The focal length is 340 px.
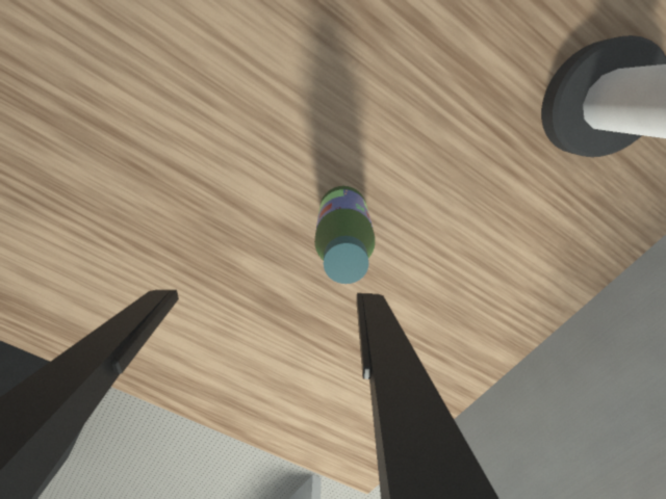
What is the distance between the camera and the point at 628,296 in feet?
1.837

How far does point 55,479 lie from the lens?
1552 millimetres

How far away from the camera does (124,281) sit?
368 mm

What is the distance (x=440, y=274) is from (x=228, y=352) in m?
0.264

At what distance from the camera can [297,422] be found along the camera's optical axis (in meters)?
0.456

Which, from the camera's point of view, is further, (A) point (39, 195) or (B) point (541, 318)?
(B) point (541, 318)

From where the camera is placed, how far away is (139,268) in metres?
0.361

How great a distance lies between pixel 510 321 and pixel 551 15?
0.962ft

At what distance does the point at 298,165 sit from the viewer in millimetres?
315

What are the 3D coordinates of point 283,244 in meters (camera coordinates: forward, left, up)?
(0.348, 0.051, 0.005)

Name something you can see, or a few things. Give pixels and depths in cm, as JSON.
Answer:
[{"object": "bottle", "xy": [344, 235], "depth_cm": 23.0}]

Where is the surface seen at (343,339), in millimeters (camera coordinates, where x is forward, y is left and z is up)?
(397, -13, -106)

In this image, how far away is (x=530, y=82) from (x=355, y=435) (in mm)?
455

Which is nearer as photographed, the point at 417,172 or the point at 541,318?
the point at 417,172

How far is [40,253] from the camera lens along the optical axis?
0.355 meters

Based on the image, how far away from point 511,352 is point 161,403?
44.7 centimetres

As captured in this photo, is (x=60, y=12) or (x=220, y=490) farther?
(x=220, y=490)

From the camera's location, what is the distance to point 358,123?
0.299 m
